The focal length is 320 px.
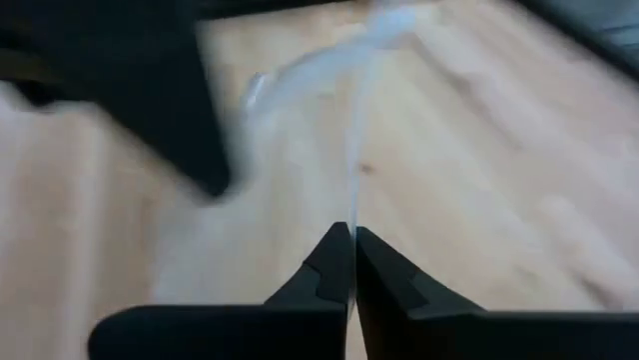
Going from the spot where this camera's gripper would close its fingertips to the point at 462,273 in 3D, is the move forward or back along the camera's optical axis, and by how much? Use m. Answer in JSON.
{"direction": "forward", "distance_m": 0.101}

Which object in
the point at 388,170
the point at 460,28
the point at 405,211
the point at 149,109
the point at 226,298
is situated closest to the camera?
the point at 149,109

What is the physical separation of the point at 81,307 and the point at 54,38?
19.1 cm

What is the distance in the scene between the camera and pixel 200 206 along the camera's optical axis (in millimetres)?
234

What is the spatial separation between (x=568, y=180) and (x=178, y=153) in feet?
0.974

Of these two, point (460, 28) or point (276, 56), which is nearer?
point (276, 56)

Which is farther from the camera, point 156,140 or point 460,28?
point 460,28

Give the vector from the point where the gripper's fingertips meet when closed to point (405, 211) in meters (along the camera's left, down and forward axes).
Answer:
(-0.051, 0.003, 0.128)

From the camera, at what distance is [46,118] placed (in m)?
0.282

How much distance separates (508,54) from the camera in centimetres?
36.0

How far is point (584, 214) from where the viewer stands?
0.240 m

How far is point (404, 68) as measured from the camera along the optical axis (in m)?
0.338

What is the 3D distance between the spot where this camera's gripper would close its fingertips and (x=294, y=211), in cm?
12.9

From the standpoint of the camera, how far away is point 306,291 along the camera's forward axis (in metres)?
0.062

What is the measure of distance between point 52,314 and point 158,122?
0.635 feet

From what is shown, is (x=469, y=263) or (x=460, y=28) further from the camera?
(x=460, y=28)

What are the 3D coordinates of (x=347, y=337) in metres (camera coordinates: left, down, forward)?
(-0.015, 0.090, 0.186)

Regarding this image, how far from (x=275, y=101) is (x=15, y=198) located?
21.1cm

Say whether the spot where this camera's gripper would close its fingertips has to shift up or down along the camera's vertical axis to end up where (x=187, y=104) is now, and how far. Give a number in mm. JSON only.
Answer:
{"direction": "up", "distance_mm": 36}

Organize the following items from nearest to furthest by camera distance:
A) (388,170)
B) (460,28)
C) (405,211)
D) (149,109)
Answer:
(149,109) → (405,211) → (388,170) → (460,28)

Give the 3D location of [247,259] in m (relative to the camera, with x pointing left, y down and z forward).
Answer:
(0.049, 0.051, 0.212)

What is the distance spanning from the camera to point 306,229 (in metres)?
0.226

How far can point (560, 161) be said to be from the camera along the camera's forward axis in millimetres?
270

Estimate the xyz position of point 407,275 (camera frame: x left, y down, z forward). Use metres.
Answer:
(-0.019, 0.020, 0.070)

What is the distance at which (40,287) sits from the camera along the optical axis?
0.647ft

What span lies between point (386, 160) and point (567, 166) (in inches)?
5.97
